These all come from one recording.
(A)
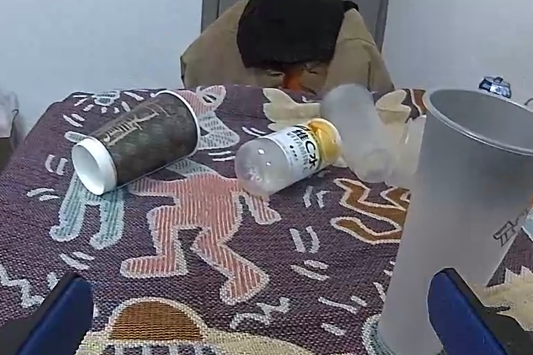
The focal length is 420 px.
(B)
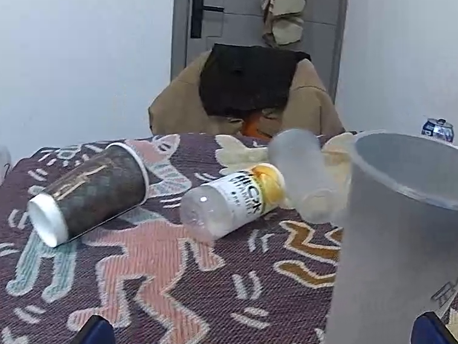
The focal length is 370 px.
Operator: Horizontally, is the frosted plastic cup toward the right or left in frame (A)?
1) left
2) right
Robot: 2
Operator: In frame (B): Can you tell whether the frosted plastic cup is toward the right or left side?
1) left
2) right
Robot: 2
